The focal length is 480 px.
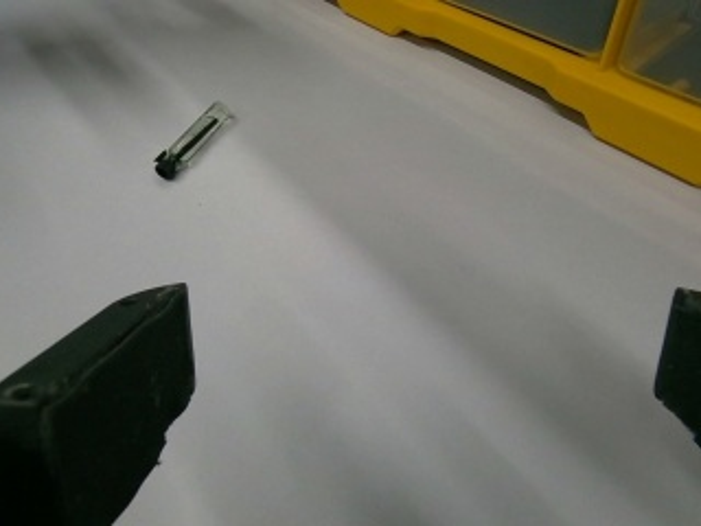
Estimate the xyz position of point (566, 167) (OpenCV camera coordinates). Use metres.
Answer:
(0.094, -0.042, 0.203)

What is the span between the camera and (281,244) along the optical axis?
0.639ft

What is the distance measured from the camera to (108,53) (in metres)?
0.322

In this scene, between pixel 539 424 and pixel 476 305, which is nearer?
pixel 539 424

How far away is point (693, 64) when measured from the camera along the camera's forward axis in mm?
177

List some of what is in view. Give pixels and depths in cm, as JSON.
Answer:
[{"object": "vial", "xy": [189, 136], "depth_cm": 23.5}]

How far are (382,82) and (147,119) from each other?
130 millimetres

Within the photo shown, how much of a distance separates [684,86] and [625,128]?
25 millimetres

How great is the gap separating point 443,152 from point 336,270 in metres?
0.081

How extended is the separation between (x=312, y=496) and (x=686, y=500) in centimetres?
10.0

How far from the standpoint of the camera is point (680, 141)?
183 mm

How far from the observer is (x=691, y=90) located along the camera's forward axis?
18.2 cm

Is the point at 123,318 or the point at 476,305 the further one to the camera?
the point at 476,305

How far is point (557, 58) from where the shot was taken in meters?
0.215

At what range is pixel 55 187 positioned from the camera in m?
0.237

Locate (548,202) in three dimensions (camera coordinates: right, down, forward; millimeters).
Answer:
(82, -25, 191)

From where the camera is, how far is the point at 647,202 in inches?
7.27

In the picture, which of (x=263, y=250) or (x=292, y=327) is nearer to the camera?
(x=292, y=327)
